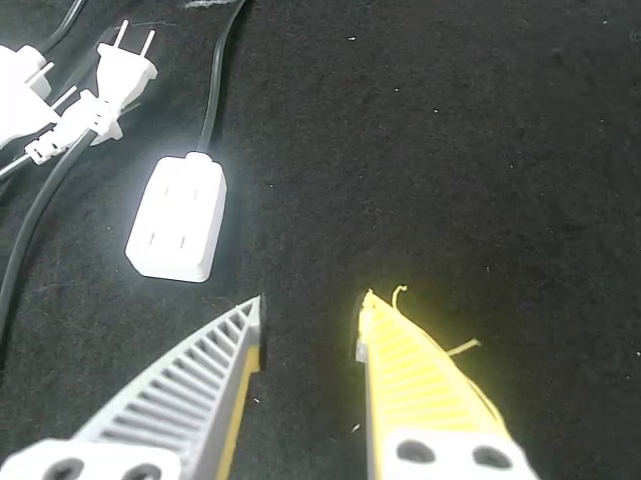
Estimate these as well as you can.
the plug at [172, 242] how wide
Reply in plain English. Around 3.2 cm across.
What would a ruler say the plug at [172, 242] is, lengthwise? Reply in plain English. Roughly 5.6 cm.
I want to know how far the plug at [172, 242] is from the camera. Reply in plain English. Estimated at 17.3 cm.
